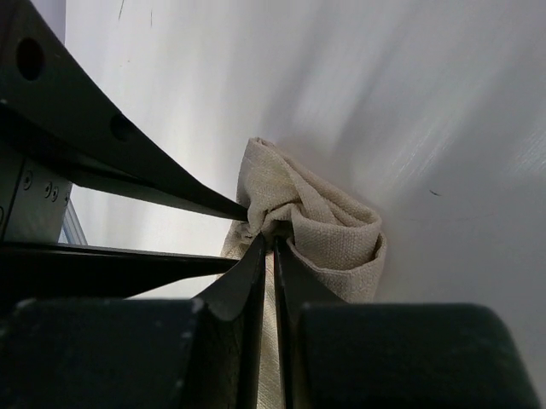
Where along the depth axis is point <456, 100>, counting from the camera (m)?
0.098
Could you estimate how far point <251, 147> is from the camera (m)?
0.144
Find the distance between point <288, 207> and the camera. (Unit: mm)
128
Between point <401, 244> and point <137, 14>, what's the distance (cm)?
26.4
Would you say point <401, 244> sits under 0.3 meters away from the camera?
yes
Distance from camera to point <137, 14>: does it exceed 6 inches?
yes
